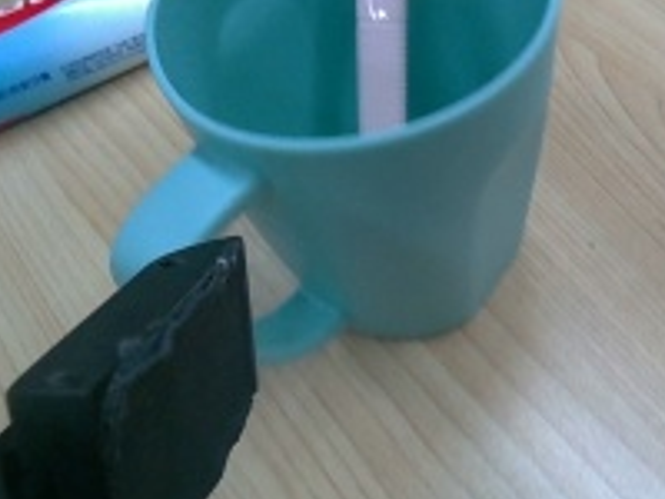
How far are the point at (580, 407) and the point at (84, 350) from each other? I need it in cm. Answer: approx. 15.5 cm
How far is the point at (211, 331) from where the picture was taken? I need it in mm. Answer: approx. 85 mm
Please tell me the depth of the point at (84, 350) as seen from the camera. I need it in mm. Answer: approx. 74 mm
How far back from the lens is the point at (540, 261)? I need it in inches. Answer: approx. 8.7 in
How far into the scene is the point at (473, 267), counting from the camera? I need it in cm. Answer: approx. 18.7 cm
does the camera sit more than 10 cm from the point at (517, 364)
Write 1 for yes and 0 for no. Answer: 1
